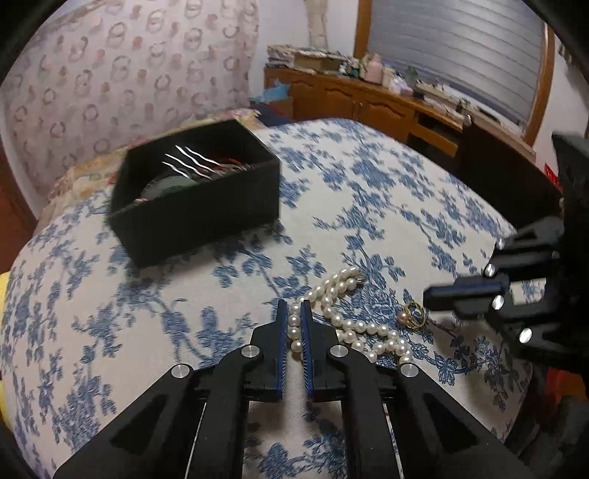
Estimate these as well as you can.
From where the camera stands, is the spot at x=351, y=157 or the spot at x=187, y=254 closer? Return JSON. Answer: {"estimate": "spot at x=187, y=254"}
Compared with the spot at x=285, y=93, is the spot at x=411, y=290 farther from the camera? Return JSON. Answer: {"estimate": false}
How far from the camera would you say the spot at x=252, y=237 is? (in meters) Return JSON. Answer: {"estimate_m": 0.178}
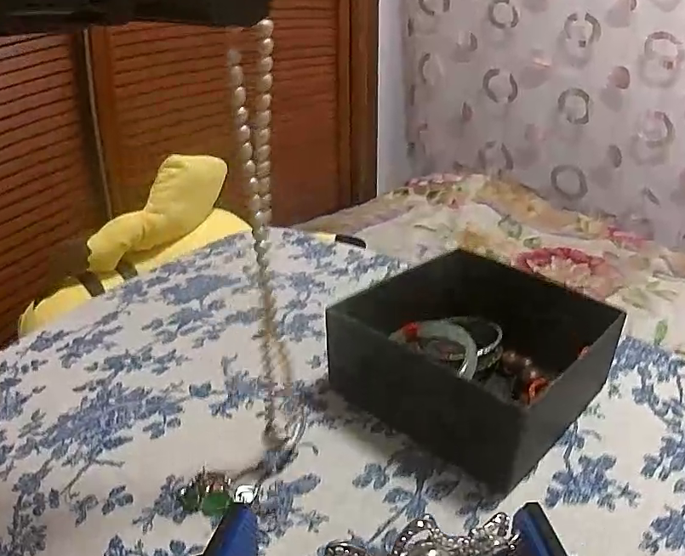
From where the camera stands, is the spot at x=623, y=549 or the spot at x=517, y=246 closer? Return JSON. Answer: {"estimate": "spot at x=623, y=549"}
Compared with the spot at x=236, y=209, is the spot at x=458, y=104 farther from the camera? Return JSON. Answer: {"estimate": true}
How far from the camera would you say the spot at x=125, y=399 is? (in meters) Return JSON. Answer: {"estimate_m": 0.312}
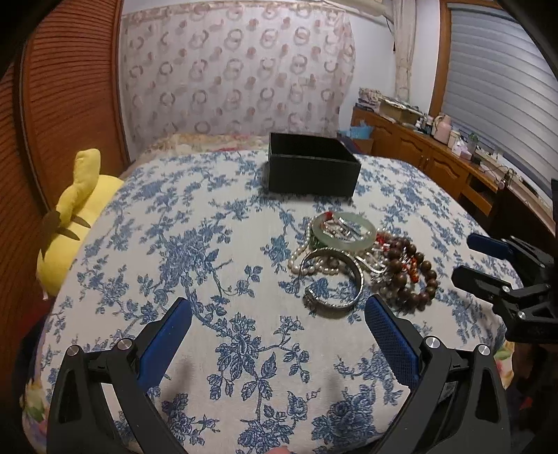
From where the camera stands, is the spot at x=318, y=370 or the spot at x=201, y=120 closer? Return JSON. Answer: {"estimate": "spot at x=318, y=370"}
Compared with the spot at x=141, y=346, is the spot at x=368, y=66 farther from the camera? Return JSON. Answer: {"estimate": true}
How far from the camera would you say the spot at x=408, y=324 is? (in meters) Return JSON. Answer: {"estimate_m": 0.078}
